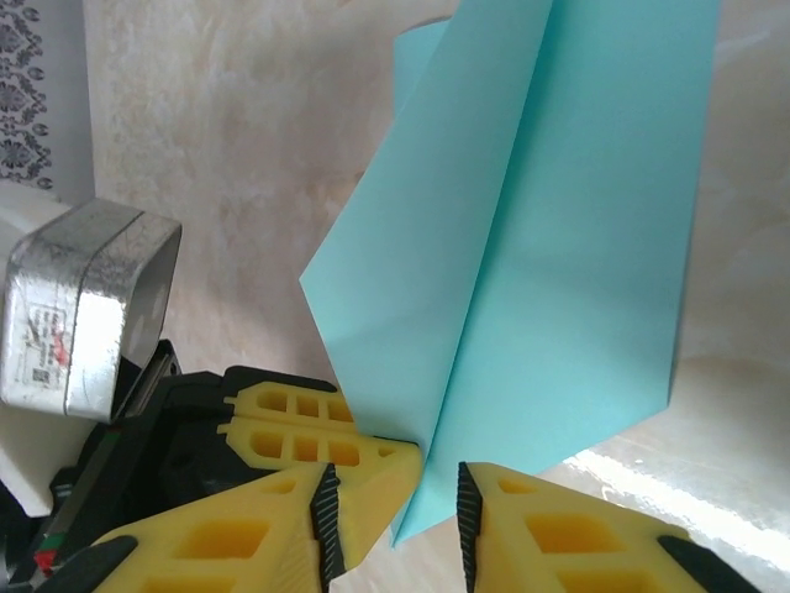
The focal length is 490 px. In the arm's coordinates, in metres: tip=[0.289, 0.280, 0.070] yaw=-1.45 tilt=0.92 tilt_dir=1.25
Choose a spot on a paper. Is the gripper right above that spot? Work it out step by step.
Paper: at (514, 355)
Where the gripper would land: (566, 415)
Offset right in the picture ≈ -0.017 m
Offset up in the picture ≈ 0.014 m
Picture right, in the arm's axes = (cos(yaw), sin(yaw)) = (cos(-1.45), sin(-1.45)) = (0.121, -0.993)
Picture up, in the arm's axes = (-sin(yaw), cos(yaw)) = (0.993, 0.121)
Move = offset right × picture right + offset up × picture up = -0.017 × (0.121, -0.993) + 0.014 × (0.993, 0.121) = (0.012, 0.019) m
Goal = tip + move = (0.289, 0.280) + (0.012, 0.019) = (0.301, 0.299) m
Length of the move = √(0.012² + 0.019²) = 0.022 m
Lined up (within 0.02 m)? 0.022 ≥ 0.02, so no
